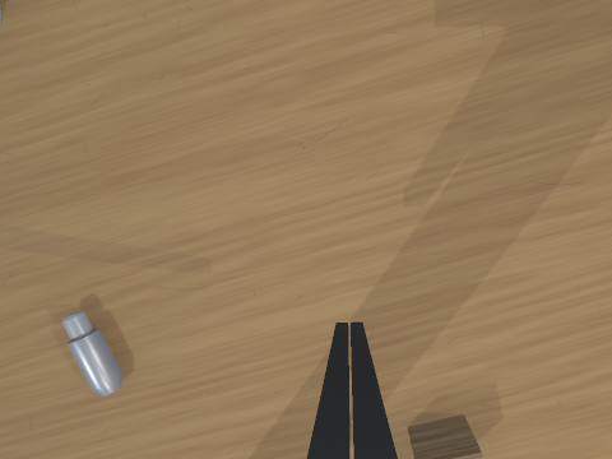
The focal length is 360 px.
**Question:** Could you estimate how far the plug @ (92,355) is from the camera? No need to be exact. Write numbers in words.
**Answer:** Two hundred nineteen millimetres.

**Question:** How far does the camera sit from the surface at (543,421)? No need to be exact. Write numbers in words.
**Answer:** Two hundred ten millimetres.

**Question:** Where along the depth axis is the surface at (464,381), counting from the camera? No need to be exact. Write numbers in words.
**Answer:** Two hundred eleven millimetres.

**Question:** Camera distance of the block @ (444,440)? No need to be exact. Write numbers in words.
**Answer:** Two hundred one millimetres.

